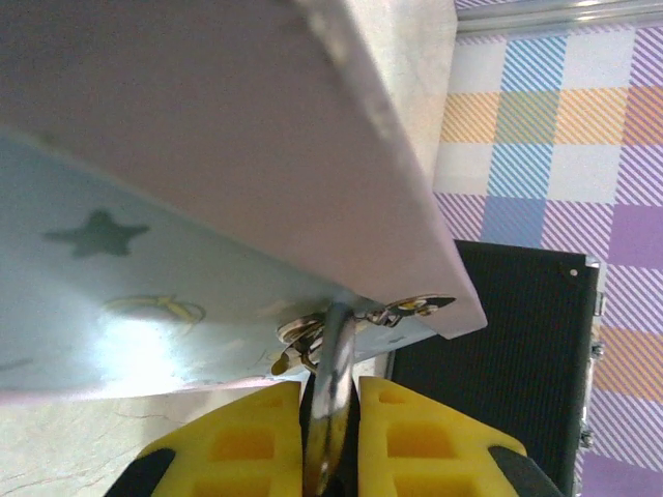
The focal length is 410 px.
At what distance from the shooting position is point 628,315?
0.56 metres

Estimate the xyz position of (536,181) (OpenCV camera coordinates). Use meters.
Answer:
(0.328, -0.106, 0.629)

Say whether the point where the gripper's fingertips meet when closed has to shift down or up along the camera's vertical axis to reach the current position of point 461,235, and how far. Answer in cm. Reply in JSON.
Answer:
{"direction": "up", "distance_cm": 5.9}

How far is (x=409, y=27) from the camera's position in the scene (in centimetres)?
43.2

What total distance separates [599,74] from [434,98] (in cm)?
27.2

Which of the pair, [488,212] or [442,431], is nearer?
[442,431]

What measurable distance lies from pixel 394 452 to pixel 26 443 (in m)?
0.13

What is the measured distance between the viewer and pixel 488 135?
2.191 ft

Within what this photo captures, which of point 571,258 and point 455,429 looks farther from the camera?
point 571,258

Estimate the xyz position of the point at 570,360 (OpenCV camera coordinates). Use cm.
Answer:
(25.5, 11.6, 42.1)

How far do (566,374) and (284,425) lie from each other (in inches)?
17.58

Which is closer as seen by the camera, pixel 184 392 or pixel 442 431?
pixel 442 431

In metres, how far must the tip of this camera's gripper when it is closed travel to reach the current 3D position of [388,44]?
0.38

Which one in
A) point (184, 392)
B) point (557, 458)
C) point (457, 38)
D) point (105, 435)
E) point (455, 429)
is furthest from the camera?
point (457, 38)

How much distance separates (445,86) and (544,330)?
15.50 inches

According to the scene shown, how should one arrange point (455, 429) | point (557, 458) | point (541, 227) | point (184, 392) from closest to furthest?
point (455, 429), point (184, 392), point (557, 458), point (541, 227)

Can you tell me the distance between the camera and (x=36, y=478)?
0.446 feet

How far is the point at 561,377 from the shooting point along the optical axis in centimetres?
42.1

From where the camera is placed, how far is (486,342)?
1.508ft

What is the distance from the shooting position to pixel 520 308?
17.67 inches

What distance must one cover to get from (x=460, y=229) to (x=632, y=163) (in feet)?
0.83

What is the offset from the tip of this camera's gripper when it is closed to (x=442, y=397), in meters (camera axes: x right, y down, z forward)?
(0.136, 0.137, 0.381)

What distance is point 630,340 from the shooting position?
553 mm

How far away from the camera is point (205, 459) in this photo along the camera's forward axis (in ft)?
0.20

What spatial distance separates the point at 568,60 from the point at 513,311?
1.450 ft

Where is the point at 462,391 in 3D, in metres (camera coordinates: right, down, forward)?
(0.157, 0.163, 0.464)

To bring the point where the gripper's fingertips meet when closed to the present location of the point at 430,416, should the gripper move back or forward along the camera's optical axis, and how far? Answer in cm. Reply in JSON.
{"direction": "back", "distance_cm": 2.1}
